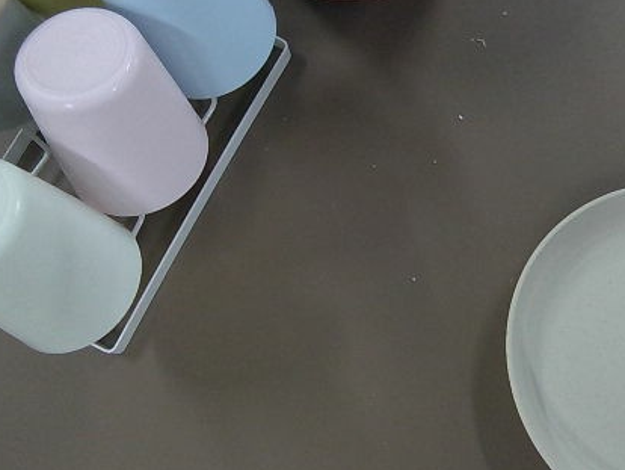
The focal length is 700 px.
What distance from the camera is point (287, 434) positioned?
423 millimetres

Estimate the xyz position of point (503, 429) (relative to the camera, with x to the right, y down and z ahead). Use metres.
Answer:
(0.113, 0.116, 0.409)

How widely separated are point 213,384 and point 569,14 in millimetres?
335

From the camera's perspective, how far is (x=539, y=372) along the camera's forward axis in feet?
1.345

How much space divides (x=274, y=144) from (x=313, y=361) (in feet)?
0.473

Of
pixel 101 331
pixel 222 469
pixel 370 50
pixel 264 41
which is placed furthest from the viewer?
pixel 370 50

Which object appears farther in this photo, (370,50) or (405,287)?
(370,50)

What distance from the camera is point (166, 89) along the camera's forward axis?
0.348 meters

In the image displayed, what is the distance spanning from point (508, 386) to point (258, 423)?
15.2 cm

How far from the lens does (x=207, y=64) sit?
370 mm

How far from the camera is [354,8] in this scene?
480 millimetres

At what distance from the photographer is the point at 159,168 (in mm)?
357

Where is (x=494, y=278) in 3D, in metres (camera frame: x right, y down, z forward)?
(0.113, 0.027, 0.430)

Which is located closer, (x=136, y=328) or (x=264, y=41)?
(x=264, y=41)

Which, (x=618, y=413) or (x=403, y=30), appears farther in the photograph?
(x=403, y=30)

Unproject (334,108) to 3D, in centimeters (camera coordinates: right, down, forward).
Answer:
(1.5, -8.4, 46.7)

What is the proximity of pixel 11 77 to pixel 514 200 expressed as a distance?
29.5cm

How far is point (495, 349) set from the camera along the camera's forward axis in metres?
0.420

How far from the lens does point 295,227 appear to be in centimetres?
45.2

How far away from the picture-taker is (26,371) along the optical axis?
1.486 ft

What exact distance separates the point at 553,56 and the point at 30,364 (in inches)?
15.34

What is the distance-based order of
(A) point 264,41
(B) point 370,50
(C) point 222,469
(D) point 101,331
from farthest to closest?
(B) point 370,50
(C) point 222,469
(A) point 264,41
(D) point 101,331

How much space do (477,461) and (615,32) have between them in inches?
11.47
